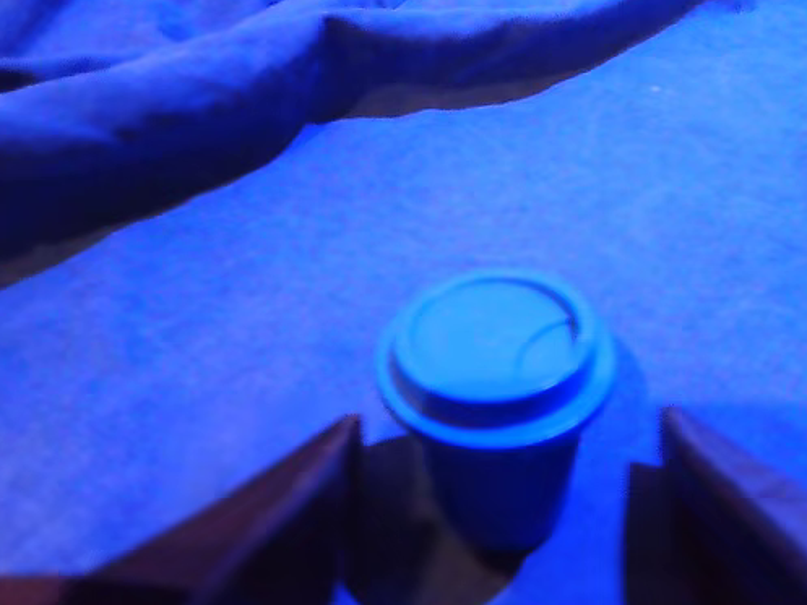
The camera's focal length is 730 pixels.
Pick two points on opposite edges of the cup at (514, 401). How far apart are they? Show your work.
Actual span: about 4.1 cm
Endpoints: (451, 280), (564, 496)
Span in pixels = sqrt((564 - 451)^2 + (496 - 280)^2) = 244 px
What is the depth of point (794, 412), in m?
0.146
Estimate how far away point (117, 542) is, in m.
0.123
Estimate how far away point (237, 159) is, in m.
0.200
